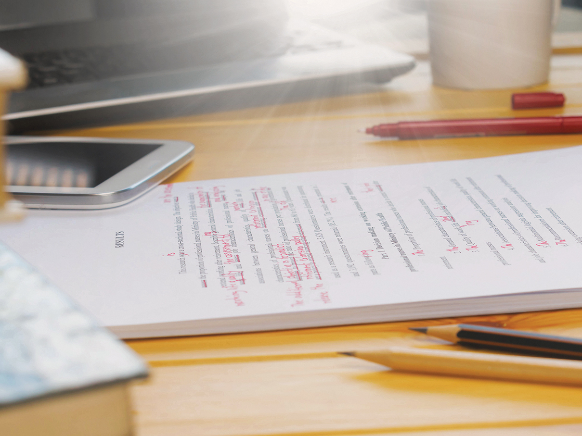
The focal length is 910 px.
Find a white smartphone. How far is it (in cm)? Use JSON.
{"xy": [87, 170], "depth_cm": 47.3}
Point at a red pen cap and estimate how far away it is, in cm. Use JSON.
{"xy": [537, 100], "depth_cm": 56.6}
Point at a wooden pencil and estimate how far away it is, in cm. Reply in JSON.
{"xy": [514, 368], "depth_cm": 31.4}
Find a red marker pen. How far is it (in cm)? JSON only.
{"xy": [496, 127], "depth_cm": 52.0}
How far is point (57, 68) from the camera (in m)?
0.606
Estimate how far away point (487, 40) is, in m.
0.586
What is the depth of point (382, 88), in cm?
63.3
